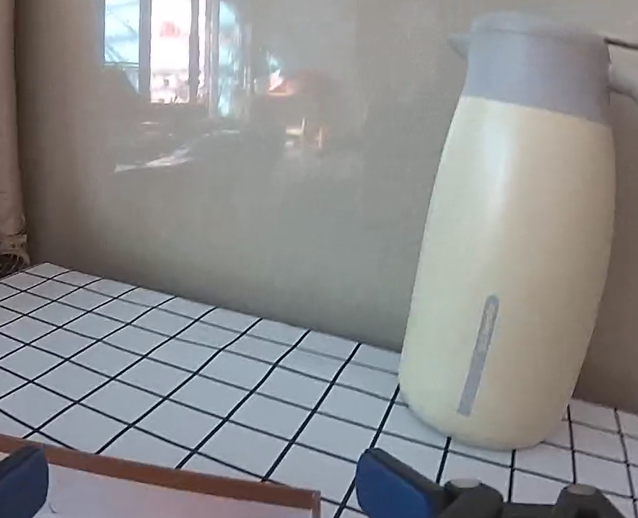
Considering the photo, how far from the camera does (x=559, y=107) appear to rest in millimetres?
291

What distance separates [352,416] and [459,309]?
0.108m

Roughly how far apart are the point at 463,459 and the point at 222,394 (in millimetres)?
176

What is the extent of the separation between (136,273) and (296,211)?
0.696 ft

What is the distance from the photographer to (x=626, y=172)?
0.401m

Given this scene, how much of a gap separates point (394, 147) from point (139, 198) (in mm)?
282

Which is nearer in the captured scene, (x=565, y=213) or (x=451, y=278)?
(x=565, y=213)

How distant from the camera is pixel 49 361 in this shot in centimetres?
38.2

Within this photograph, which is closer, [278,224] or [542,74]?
[542,74]

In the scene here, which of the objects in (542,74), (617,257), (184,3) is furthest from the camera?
(184,3)

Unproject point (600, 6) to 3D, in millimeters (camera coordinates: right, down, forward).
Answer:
(246, -215, 375)

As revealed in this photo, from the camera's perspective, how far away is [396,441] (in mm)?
344

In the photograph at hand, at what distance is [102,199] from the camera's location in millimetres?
587

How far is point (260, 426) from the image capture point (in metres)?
0.343

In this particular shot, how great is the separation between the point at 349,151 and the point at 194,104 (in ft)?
0.545

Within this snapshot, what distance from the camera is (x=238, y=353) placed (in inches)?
16.97

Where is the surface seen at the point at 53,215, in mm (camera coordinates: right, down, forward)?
(-328, -62, 618)

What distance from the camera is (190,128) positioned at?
0.529 meters

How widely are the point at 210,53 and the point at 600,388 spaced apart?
0.487 metres

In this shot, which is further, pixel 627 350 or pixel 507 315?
pixel 627 350

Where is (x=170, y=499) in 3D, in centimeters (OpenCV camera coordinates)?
(-6.4, 10.9, 22.0)

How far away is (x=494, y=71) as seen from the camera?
0.309 metres

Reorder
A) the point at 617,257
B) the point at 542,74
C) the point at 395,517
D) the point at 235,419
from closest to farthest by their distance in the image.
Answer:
the point at 395,517 < the point at 542,74 < the point at 235,419 < the point at 617,257
